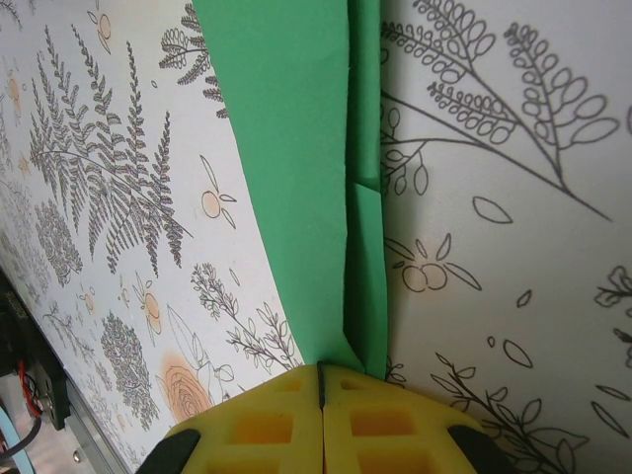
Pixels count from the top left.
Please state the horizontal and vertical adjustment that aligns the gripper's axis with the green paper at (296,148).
left 0.006 m and up 0.055 m
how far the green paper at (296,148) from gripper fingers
about 0.056 m
